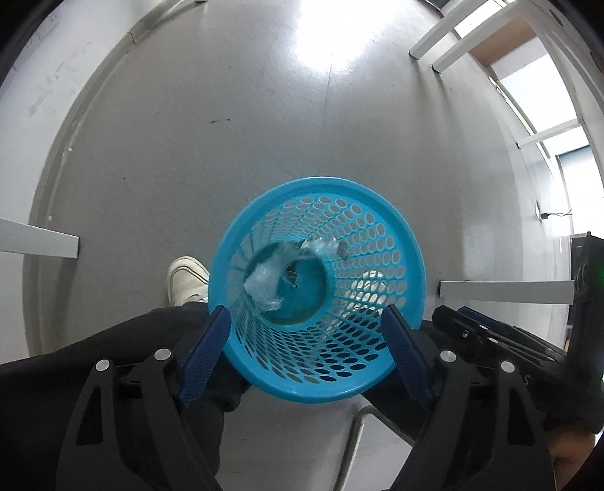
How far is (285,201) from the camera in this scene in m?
0.251

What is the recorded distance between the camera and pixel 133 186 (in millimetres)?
381

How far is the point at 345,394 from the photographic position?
23.2cm

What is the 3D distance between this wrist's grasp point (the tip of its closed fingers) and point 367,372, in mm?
199

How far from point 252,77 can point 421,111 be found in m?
0.595

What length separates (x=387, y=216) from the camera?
26.8 centimetres

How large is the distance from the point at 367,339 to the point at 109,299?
503 millimetres

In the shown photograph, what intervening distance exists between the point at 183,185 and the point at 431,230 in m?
0.650

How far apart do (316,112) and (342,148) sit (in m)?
0.120

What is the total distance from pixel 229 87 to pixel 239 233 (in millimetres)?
468

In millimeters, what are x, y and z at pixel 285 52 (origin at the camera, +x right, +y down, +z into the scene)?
(-56, -597, 512)

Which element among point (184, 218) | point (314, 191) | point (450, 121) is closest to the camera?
point (314, 191)

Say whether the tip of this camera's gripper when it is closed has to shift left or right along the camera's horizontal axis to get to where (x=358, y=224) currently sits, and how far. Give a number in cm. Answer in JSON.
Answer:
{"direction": "right", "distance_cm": 7.8}

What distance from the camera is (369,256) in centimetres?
35.7

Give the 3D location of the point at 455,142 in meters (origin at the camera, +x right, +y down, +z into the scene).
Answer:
(0.596, -0.426, 0.702)

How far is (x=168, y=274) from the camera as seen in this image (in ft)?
1.213

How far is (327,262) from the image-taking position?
0.479 m

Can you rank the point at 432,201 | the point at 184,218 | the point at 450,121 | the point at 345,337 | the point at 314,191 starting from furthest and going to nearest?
the point at 450,121
the point at 432,201
the point at 184,218
the point at 345,337
the point at 314,191

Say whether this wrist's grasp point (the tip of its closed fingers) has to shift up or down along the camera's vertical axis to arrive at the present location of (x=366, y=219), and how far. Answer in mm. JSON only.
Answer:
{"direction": "up", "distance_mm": 75}

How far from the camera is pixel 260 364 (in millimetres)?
232

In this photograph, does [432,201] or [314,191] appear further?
[432,201]

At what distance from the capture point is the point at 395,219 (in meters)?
0.264

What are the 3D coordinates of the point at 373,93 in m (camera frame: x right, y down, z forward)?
(0.222, -0.499, 0.591)

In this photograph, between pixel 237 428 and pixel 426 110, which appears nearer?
pixel 237 428

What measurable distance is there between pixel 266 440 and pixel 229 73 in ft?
3.062

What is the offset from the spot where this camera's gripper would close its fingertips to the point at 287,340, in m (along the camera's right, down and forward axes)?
(-0.029, 0.120, 0.247)

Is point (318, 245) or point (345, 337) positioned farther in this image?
point (318, 245)
